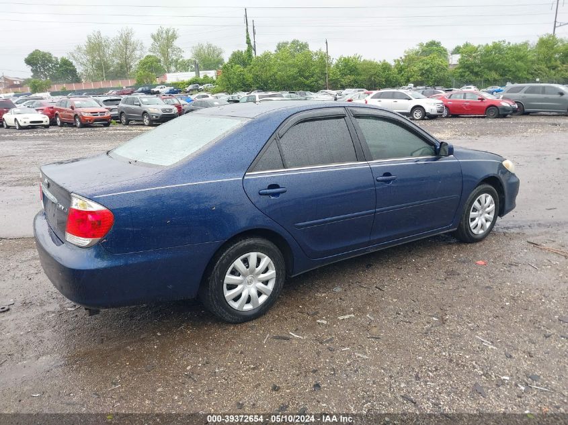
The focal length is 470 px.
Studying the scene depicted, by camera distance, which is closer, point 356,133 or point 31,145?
point 356,133

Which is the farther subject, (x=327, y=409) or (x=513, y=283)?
(x=513, y=283)

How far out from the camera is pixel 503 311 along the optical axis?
3.81 metres

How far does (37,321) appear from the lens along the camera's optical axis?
151 inches

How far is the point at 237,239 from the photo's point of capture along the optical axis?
11.7ft

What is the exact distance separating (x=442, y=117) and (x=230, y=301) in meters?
24.8

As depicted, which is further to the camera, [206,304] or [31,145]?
[31,145]

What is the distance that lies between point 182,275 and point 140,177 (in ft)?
2.50

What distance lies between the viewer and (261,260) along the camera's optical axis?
3701 mm

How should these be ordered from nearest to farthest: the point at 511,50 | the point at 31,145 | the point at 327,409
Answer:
the point at 327,409 → the point at 31,145 → the point at 511,50

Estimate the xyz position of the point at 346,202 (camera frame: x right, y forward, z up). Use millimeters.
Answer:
(543, 4062, 88)

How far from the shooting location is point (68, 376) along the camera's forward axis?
308 centimetres

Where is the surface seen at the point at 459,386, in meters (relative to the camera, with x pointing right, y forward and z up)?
(1.08, 2.89, -1.08)

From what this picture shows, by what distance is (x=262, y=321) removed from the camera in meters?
3.75

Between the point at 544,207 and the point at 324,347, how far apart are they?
5.34 metres

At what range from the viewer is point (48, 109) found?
28.4 m

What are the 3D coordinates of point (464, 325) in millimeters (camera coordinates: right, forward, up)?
(1384, 3584, -870)

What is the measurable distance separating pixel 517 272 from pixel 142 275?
3557 millimetres

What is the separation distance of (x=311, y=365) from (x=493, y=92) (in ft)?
156

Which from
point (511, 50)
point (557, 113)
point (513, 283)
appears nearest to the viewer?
point (513, 283)

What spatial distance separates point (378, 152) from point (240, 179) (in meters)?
1.55

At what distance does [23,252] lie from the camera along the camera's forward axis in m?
5.53

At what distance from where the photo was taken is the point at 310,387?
9.58 ft
